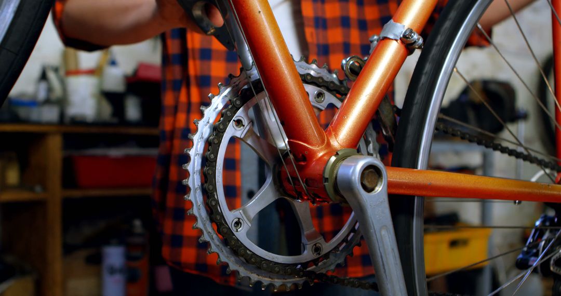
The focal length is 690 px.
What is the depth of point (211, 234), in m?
0.619
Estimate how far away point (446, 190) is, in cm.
64.1
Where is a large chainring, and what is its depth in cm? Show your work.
Location: (242, 216)
Opposite edges: (242, 71), (282, 288)
Apparent size = √((282 − 242)² + (288 − 71)²) = 221 px
Real size ≈ 20.3 cm
Depth = focal length × real size / apparent size = 690 × 20.3 / 221 = 63.4 cm
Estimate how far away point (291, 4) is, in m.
0.782
